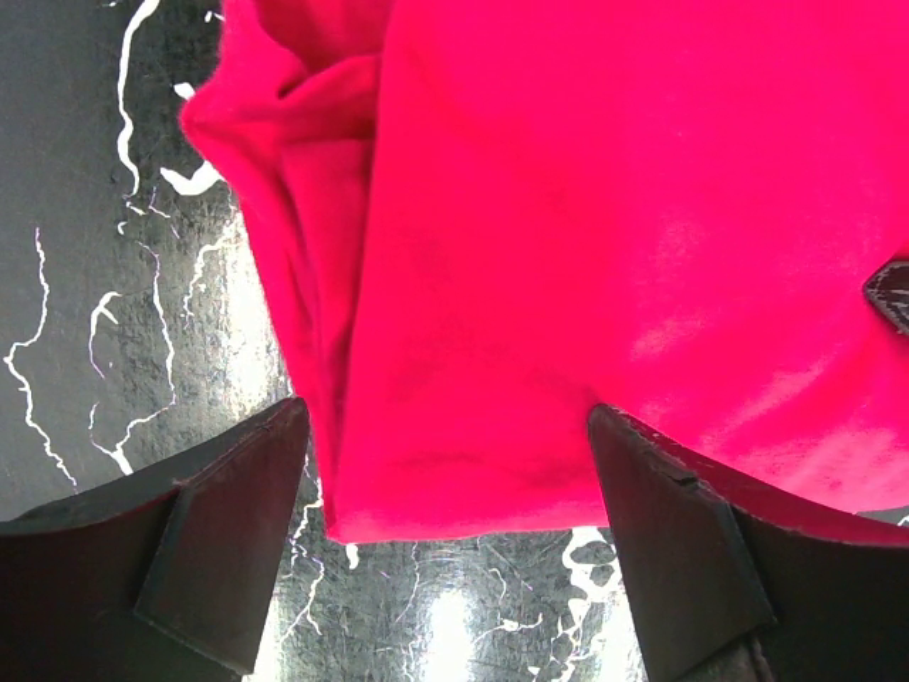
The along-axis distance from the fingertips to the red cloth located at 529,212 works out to 5 centimetres.
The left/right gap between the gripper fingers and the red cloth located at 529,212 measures 2 centimetres right.
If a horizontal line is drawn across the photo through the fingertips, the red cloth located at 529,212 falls above it.
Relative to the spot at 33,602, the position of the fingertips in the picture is higher.
